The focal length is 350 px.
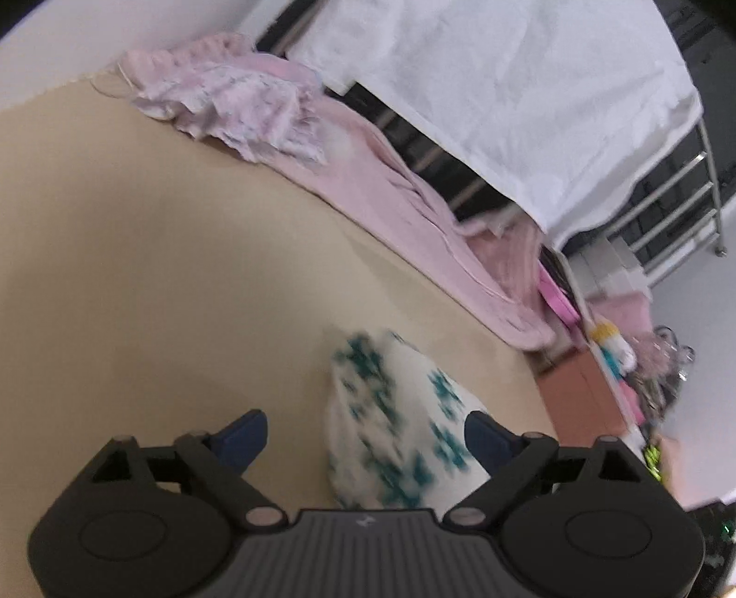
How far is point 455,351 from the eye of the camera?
43.3 cm

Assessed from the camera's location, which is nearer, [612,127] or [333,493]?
[333,493]

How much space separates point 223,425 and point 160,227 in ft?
0.476

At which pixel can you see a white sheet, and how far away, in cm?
(507, 91), 57.4 cm

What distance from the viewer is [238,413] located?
17.4cm

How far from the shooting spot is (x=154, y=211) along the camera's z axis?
0.702 feet

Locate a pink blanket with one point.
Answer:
(414,207)

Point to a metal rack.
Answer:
(677, 218)

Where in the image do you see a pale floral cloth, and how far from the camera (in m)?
(246, 109), 0.302 m

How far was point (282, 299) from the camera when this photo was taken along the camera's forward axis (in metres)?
0.261

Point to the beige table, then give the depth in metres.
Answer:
(157, 277), 0.187 metres

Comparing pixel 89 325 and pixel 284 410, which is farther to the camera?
pixel 284 410

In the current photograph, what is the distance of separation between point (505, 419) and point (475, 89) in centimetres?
60.3

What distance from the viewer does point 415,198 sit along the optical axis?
0.693 m

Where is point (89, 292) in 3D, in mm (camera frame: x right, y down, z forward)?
(-152, -8, 145)

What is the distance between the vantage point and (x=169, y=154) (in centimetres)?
26.4

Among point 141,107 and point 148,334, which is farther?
point 141,107

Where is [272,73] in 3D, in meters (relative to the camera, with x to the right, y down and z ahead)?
(-0.113, -0.274, 0.340)

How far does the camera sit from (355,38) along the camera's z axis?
484 millimetres

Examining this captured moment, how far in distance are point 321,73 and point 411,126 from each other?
0.800 feet

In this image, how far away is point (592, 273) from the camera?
2.601 ft

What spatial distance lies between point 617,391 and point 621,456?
0.612 m
